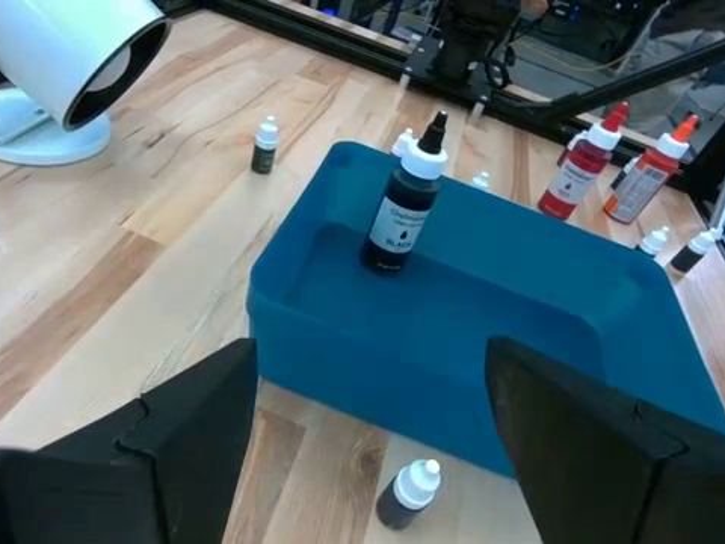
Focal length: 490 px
The z-distance from the camera to point (603, 451) is 6.8cm.
Seen from the camera, point (600, 485) lies at a depth of 6.9cm.
The distance from the camera to point (558, 416) comes out to 7.9cm.
Point (411, 442) lies at roughly 27.6cm from the camera.
